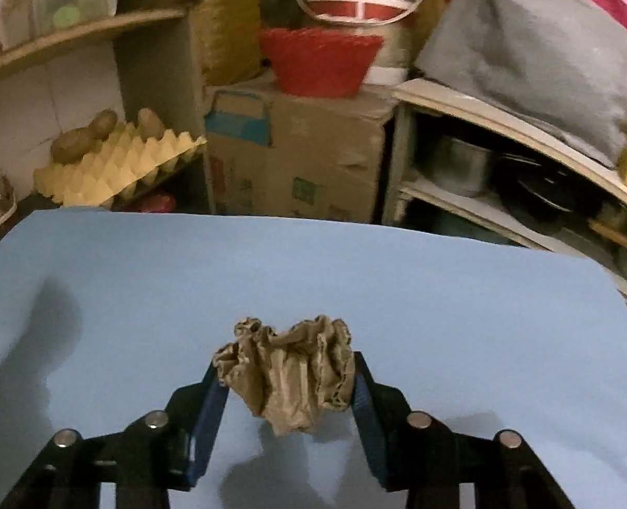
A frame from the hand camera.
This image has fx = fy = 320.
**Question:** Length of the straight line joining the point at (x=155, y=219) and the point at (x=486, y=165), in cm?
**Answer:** 62

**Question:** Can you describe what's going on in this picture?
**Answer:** A black two-fingered gripper is holding something brown and crumpled above a smooth, flat surface. Behind it are shelves with pots and other household items, along with a cardboard box and a bulky grey bag.

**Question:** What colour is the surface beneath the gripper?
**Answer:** The surface is light blue.

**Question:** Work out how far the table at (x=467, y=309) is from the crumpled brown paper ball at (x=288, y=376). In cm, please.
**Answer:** 16

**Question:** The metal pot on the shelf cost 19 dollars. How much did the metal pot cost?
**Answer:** 19 dollars

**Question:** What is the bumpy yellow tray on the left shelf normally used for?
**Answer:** It is normally used to hold eggs and keep them from breaking.

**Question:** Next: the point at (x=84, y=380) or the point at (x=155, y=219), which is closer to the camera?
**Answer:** point at (x=84, y=380)

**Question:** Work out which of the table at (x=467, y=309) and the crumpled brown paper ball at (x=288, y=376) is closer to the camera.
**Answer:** crumpled brown paper ball

